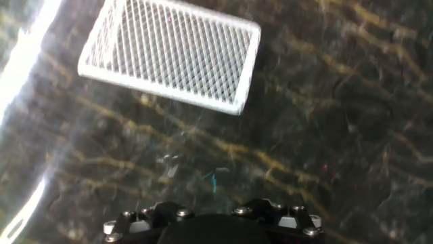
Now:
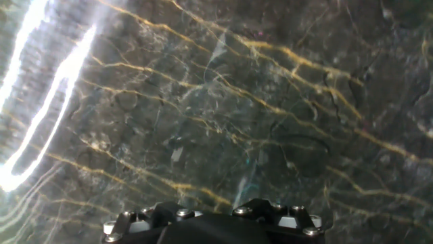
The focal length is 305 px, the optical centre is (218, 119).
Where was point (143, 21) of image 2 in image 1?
[127, 123]
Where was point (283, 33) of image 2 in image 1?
[257, 141]
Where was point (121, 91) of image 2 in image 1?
[101, 185]
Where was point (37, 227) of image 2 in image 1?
out of view
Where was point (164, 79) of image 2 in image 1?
[143, 176]
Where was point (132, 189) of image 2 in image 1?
out of view
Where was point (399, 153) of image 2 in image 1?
out of view
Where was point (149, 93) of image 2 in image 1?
[129, 189]
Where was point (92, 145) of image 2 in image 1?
[67, 235]
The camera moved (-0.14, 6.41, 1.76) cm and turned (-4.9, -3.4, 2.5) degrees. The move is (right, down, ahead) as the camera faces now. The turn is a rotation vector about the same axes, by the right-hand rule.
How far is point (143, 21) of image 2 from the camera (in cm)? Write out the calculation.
In image 1: (127, 123)
Lens distortion: small
Without the rotation = (127, 123) rotated by (4.9, 3.4, -2.5) degrees = (146, 101)
Shift in y = 101 − 21 = 80 px
Pixels from centre = 101 − 119 = -18 px
Depth = (focal length × move down − pixels from centre × move ahead) ÷ shift = (305 × 6.41 − (-18) × 1.76) ÷ 80 = (1955.05 − (-31.68)) ÷ 80 = 1986.73 ÷ 80 = 24.8 cm
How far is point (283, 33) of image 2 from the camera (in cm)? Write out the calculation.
In image 1: (257, 141)
Lens distortion: small
Without the rotation = (257, 141) rotated by (4.9, 3.4, -2.5) degrees = (276, 113)
Shift in y = 113 − 33 = 80 px
Pixels from centre = 113 − 119 = -6 px
Depth = (focal length × move down − pixels from centre × move ahead) ÷ shift = (305 × 6.41 − (-6) × 1.76) ÷ 80 = (1955.05 − (-10.56)) ÷ 80 = 1965.61 ÷ 80 = 24.6 cm
